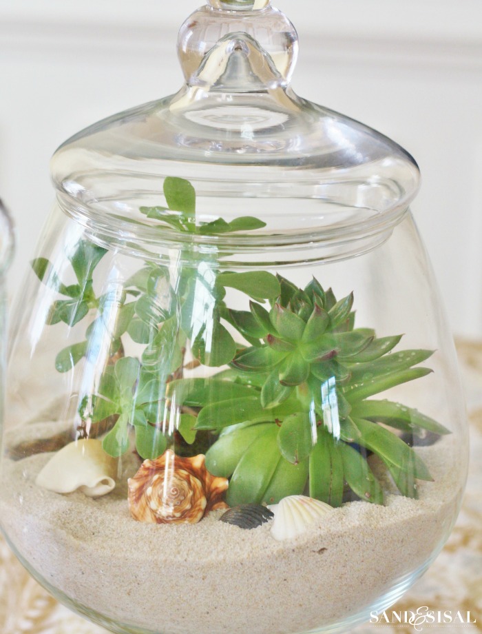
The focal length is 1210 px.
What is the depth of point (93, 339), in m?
0.58
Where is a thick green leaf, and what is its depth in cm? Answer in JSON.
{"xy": [396, 416], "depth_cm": 59.7}
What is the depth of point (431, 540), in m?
0.60
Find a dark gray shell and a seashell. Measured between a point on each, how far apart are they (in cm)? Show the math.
Dark gray shell: pixel (247, 516), depth: about 55.4 cm
Seashell: pixel (175, 490), depth: about 55.1 cm
Difference across the image: about 3.5 cm
Depth difference = 55.4 - 55.1 = 0.3 cm
Distance = sqrt(difference across the image^2 + depth difference^2) = sqrt(3.5^2 + 0.3^2) = 3.5 cm
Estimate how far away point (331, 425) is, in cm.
56.1
